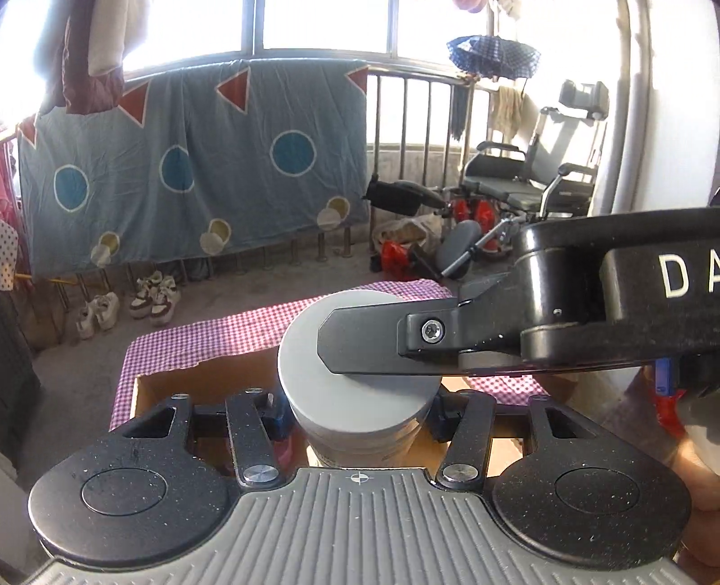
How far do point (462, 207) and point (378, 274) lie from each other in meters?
0.50

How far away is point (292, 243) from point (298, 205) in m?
0.20

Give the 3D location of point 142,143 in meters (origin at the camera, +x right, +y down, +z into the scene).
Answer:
(-0.871, -0.613, 1.038)

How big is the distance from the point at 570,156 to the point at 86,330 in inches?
86.18

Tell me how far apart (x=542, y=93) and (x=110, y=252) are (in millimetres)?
2241

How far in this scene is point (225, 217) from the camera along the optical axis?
1.34 metres

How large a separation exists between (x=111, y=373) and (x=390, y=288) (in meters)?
1.04

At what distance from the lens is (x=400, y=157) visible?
1.57 m

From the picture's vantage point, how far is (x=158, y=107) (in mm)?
996

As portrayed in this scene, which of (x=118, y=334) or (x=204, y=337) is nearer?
(x=204, y=337)

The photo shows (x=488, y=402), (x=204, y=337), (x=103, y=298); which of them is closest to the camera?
(x=488, y=402)

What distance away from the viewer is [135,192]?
3.666 ft

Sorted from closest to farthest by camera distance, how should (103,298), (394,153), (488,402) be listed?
(488,402)
(103,298)
(394,153)

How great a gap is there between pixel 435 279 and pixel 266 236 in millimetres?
828

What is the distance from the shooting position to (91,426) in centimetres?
73.4

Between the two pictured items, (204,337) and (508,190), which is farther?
(508,190)

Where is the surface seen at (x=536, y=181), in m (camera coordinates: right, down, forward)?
(0.818, -0.543, 1.366)

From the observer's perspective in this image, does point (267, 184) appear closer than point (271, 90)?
No

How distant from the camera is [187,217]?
1268mm

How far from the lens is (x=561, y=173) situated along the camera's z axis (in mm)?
960

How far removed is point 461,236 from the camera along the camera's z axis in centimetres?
106.2

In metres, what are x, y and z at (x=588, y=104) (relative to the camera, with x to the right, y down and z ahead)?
(1.034, -0.879, 1.091)

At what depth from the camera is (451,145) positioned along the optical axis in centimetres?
161.8
